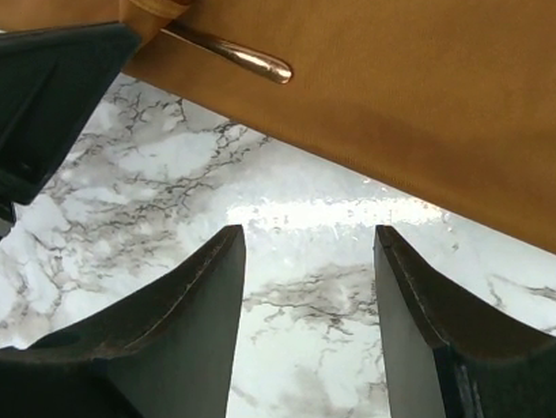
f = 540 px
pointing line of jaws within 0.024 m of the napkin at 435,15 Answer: nope
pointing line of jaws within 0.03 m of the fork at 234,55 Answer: nope
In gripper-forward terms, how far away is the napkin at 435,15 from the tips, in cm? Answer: approx. 12.1 cm
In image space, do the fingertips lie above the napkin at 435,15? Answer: nope
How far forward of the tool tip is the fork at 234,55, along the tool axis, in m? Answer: approx. 0.141 m
